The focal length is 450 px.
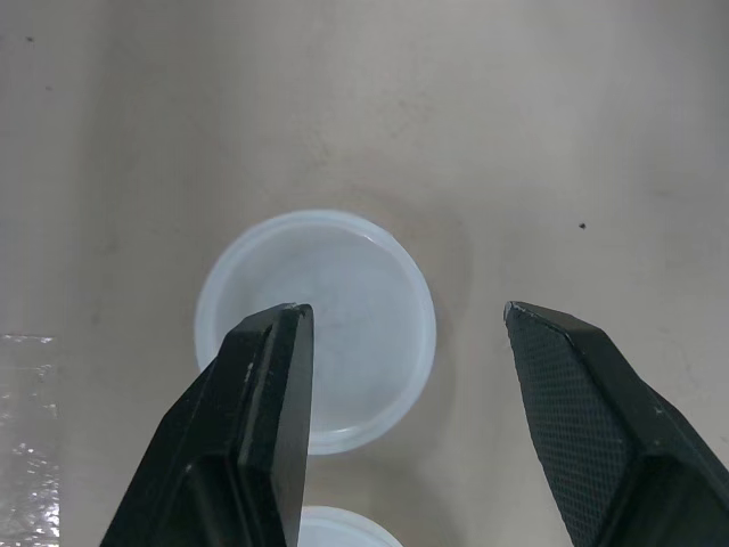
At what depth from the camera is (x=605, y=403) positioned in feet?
0.211

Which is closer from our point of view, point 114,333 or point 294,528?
point 294,528

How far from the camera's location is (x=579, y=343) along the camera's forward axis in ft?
0.243

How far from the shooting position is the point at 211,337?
118 mm

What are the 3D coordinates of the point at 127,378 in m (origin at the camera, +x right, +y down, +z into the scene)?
(-0.065, 0.028, 0.120)

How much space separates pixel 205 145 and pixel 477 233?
79mm

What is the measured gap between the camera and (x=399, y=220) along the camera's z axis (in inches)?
4.76

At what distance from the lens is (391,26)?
126 mm

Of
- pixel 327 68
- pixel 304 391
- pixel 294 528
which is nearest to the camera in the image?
pixel 294 528

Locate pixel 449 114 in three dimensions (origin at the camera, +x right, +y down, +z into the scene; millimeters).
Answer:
(23, -45, 124)

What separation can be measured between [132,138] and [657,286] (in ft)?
0.488

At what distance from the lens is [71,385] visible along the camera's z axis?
0.398ft

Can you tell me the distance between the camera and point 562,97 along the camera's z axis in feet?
0.401

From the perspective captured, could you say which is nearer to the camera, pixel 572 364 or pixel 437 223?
pixel 572 364

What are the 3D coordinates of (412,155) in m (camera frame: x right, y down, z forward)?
(0.013, -0.033, 0.123)

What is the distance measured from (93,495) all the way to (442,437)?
0.095m

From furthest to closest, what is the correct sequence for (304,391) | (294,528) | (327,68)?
(327,68)
(304,391)
(294,528)

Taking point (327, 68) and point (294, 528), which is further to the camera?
point (327, 68)

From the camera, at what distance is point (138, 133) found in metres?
0.124

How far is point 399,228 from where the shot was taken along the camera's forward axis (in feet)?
0.396

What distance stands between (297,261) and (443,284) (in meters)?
0.039

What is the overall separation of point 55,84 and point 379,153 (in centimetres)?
9.4

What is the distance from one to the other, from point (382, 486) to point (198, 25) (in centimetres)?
13.6
